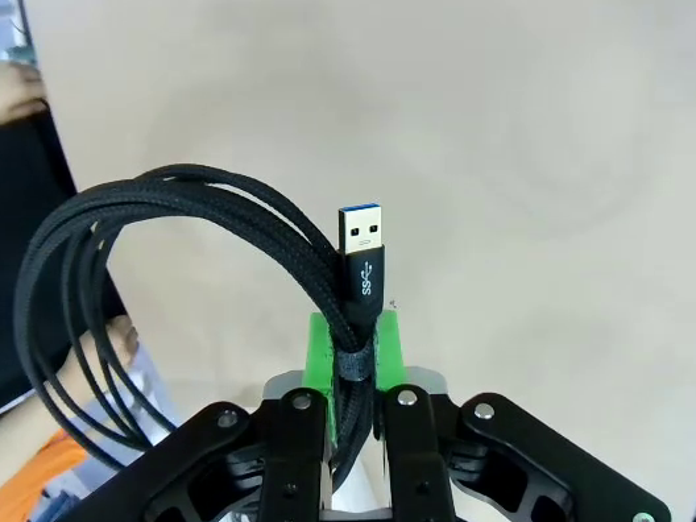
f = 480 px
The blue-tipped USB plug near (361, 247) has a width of 1.2 cm.
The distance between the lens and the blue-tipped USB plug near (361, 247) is 13.0 cm.
